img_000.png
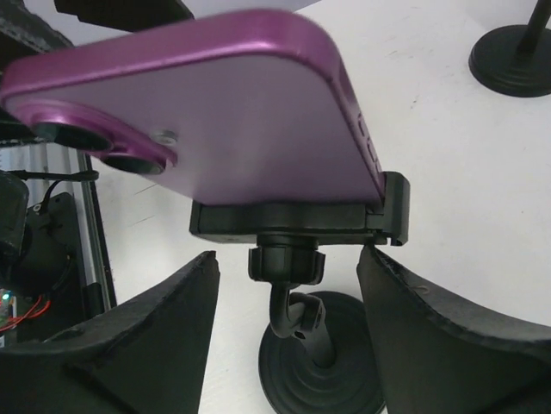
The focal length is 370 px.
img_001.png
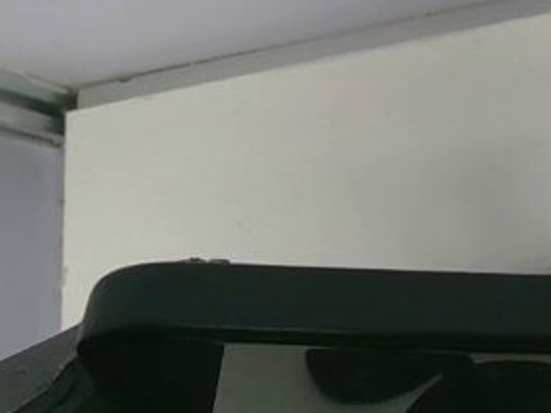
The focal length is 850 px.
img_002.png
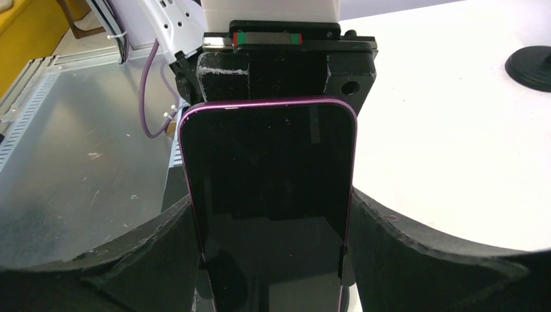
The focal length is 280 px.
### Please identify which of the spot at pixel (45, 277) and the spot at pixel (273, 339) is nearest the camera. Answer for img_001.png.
The spot at pixel (273, 339).

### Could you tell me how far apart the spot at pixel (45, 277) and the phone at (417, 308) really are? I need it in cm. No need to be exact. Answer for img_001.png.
About 48 centimeters.

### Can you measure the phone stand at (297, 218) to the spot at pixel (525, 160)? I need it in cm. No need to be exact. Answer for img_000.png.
About 34 centimeters.

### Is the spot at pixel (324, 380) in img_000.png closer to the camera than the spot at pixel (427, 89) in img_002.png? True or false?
True.

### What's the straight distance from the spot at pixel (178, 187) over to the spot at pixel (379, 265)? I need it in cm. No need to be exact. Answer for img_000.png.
About 7 centimeters.

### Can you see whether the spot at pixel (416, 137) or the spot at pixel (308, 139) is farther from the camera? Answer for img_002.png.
The spot at pixel (416, 137).

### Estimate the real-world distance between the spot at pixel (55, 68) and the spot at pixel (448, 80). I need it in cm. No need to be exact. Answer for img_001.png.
About 23 centimeters.

